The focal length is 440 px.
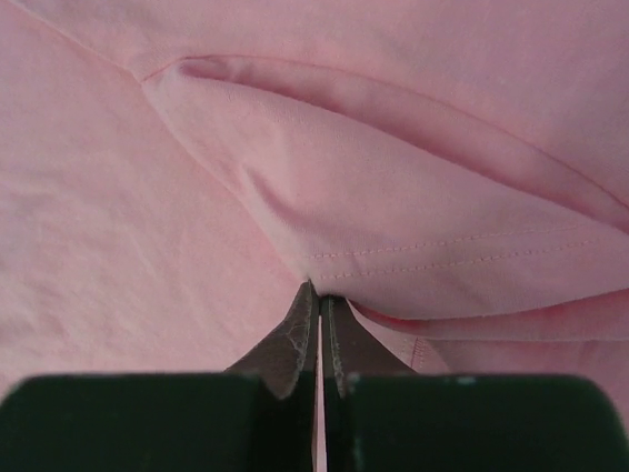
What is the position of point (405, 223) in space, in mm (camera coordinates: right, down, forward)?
(29, -4, 140)

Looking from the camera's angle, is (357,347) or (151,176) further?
(151,176)

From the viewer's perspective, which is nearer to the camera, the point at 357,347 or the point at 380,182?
the point at 357,347

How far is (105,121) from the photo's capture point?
0.572 ft

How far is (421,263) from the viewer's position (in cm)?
14.1

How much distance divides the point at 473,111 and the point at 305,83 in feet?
0.181

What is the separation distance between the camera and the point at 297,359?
0.085 m

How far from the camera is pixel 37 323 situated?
219 mm

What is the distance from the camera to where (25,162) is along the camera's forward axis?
0.193 meters

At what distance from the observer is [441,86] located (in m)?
0.132

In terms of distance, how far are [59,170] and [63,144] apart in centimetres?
1.2

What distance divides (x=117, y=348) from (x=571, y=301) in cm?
19.3

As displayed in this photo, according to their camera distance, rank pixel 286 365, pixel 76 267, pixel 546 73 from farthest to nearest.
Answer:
1. pixel 76 267
2. pixel 546 73
3. pixel 286 365

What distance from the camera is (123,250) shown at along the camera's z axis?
0.624ft

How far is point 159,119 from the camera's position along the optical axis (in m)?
0.166

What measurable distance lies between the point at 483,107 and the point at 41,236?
0.640ft

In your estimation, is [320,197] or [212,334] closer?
[320,197]

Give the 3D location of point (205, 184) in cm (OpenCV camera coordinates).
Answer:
(-4.2, -2.0, 16.8)

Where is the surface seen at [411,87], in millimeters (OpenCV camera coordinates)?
(31, -47, 135)

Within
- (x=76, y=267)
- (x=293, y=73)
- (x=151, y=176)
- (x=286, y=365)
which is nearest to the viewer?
(x=286, y=365)

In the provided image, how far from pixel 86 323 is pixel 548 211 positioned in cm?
20.4

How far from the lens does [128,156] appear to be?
17.6 centimetres

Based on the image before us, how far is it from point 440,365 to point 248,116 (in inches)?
4.37
